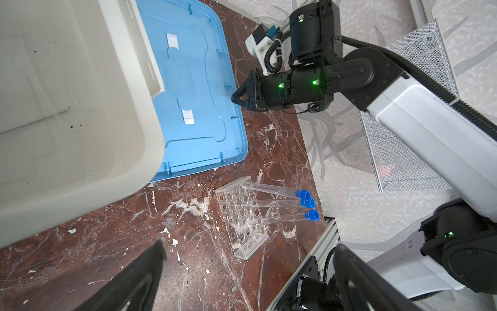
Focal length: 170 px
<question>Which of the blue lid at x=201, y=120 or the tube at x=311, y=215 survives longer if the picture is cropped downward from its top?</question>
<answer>the tube</answer>
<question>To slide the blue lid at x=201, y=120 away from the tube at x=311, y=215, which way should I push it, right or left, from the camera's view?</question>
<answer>left</answer>
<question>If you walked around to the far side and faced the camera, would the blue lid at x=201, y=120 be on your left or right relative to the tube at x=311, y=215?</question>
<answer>right</answer>
